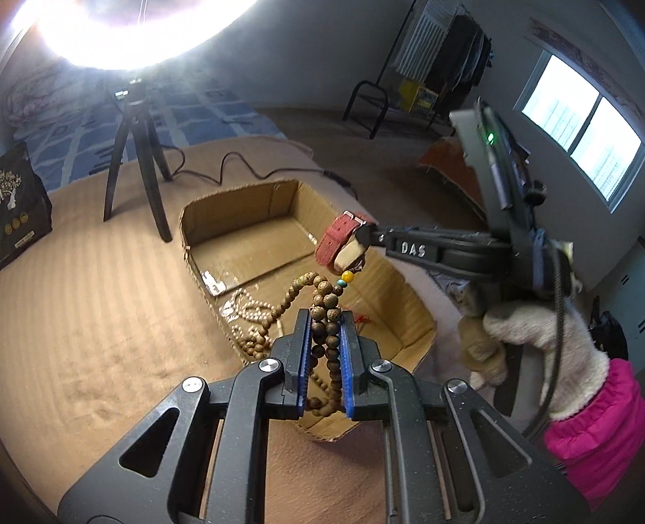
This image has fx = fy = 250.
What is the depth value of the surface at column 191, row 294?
Around 240 mm.
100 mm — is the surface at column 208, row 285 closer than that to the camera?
No.
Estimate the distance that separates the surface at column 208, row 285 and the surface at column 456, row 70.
Around 2241 mm.
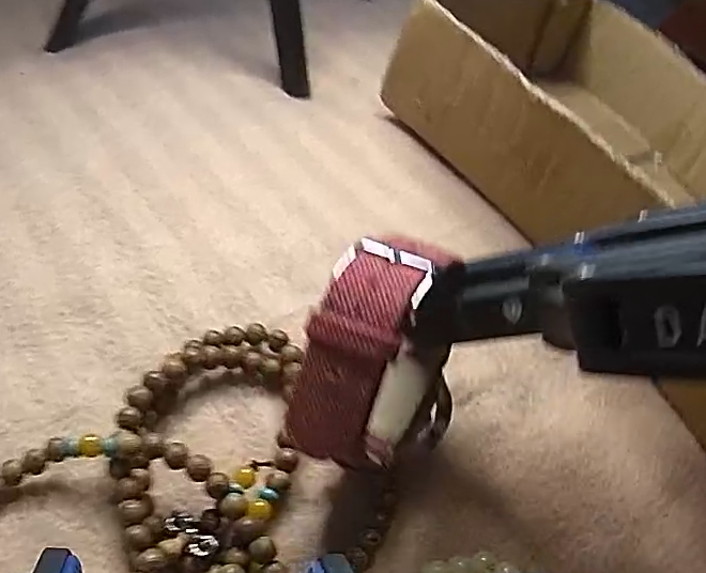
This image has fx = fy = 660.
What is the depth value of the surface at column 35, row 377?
Around 166 mm.
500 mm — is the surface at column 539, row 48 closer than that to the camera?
Yes.
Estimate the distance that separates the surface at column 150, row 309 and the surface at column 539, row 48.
Around 280 mm.
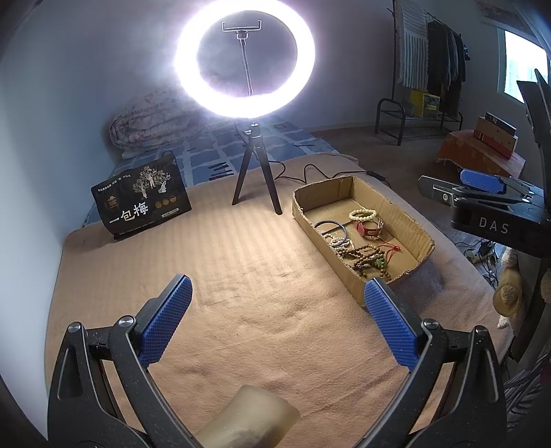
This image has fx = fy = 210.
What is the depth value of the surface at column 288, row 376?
Around 225 mm.
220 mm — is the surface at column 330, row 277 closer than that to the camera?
No.
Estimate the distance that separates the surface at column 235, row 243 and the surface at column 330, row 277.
Around 197 mm.
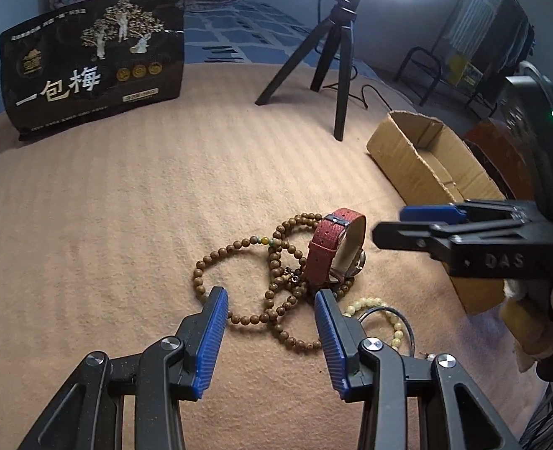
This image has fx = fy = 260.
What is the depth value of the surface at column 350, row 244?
Around 208 mm.
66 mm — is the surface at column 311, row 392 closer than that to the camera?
No.
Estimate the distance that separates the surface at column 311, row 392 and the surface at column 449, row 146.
Around 406 mm.
